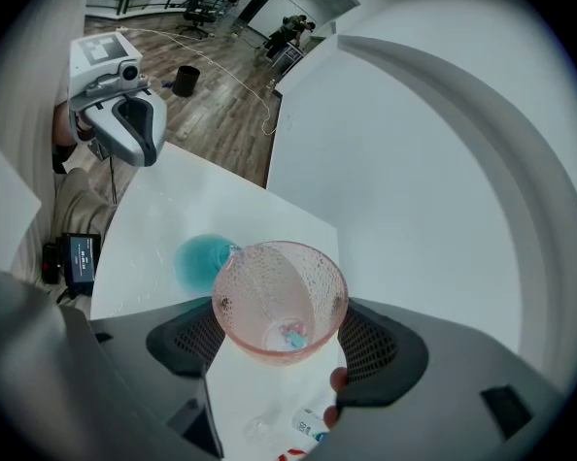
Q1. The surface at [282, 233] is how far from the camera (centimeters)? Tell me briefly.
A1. The scene depth at the surface at [282, 233] is 36.3 cm.

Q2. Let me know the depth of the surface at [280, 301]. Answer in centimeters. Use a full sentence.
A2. From the viewpoint of this photo, the surface at [280, 301] is 10.5 cm away.

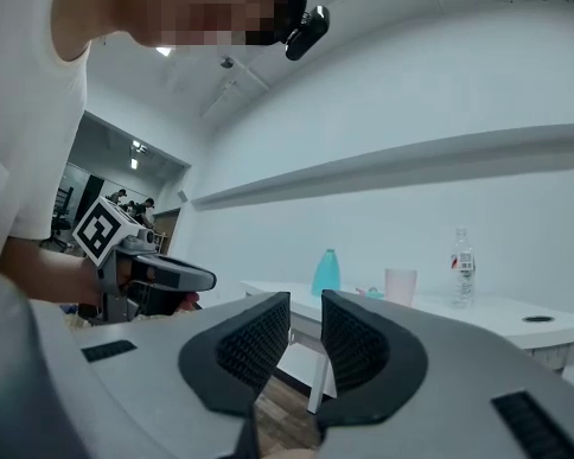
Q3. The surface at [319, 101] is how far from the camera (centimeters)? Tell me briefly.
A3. The scene depth at the surface at [319, 101] is 134.9 cm.

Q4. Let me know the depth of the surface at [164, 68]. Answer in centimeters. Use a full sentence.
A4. From the viewpoint of this photo, the surface at [164, 68] is 205.8 cm away.

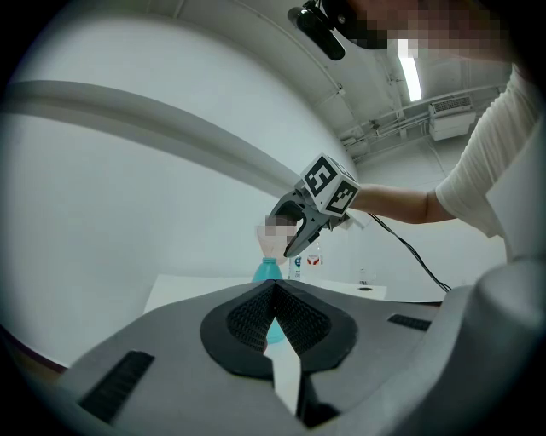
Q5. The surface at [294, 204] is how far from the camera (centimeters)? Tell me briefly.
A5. The scene depth at the surface at [294, 204] is 27.1 cm.

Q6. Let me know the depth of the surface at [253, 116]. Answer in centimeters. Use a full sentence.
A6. From the viewpoint of this photo, the surface at [253, 116] is 75.6 cm away.

